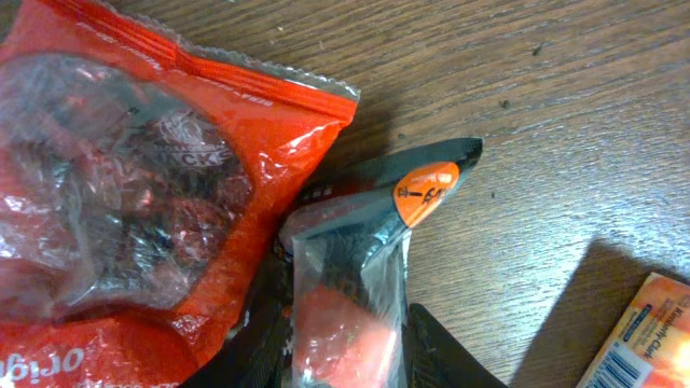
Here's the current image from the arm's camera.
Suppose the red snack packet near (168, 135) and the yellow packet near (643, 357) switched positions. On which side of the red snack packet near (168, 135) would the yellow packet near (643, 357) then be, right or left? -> Left.
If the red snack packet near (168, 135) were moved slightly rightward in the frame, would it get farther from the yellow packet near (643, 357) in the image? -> No.
